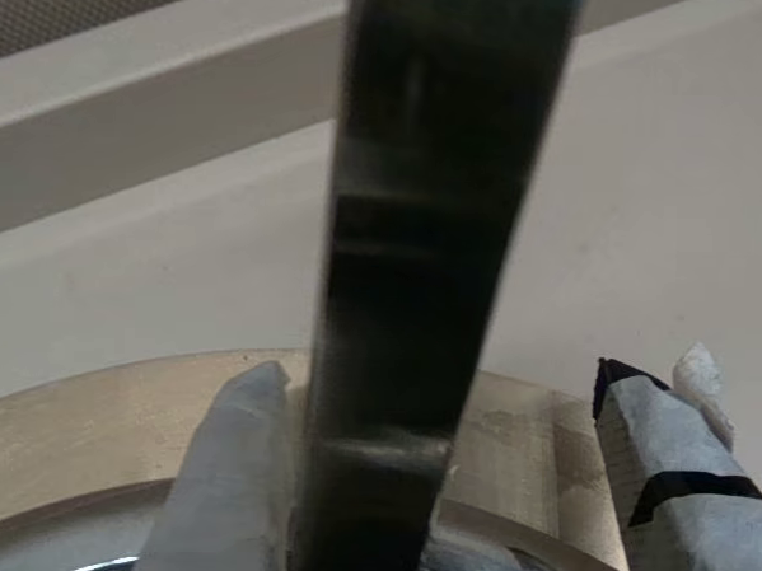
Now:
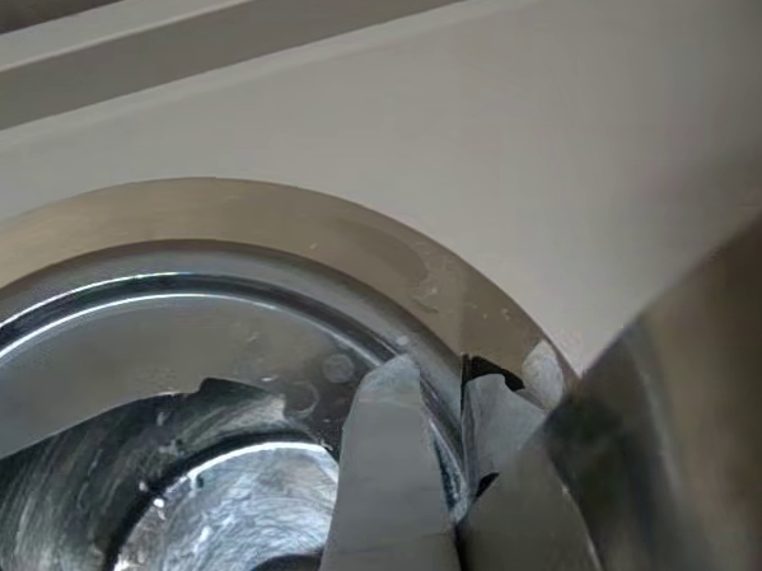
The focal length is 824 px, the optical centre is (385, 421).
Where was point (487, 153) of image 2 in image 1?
[704, 250]
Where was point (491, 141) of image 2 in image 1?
[706, 229]
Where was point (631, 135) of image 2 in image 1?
out of view
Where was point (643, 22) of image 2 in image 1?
out of view
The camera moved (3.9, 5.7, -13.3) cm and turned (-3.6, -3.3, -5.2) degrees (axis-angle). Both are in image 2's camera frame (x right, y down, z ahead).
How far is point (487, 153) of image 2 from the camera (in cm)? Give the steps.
Same point in image 1: (704, 250)
Lens distortion: small
With the camera's turn undone = (704, 250) rotated by (3.6, 3.3, 5.2) degrees = (782, 223)
Disparity in x = 782 - 487 = 295 px
Pixels from centre = 782 - 385 = 397 px
Depth = (focal length × move right - pixels from centre × move ahead) / disparity = (824 × 3.9 - 397 × (-13.3)) / 295 = (3213.6 - (-5280.1)) / 295 = 8493.7 / 295 = 28.8 cm
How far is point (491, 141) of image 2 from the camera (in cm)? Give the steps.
Same point in image 1: (706, 229)
Lens distortion: small
With the camera's turn undone = (706, 229) rotated by (3.6, 3.3, 5.2) degrees = (787, 202)
Disparity in x = 787 - 491 = 296 px
Pixels from centre = 787 - 385 = 402 px
Depth = (focal length × move right - pixels from centre × move ahead) / disparity = (824 × 3.9 - 402 × (-13.3)) / 296 = (3213.6 - (-5346.6)) / 296 = 8560.2 / 296 = 28.9 cm
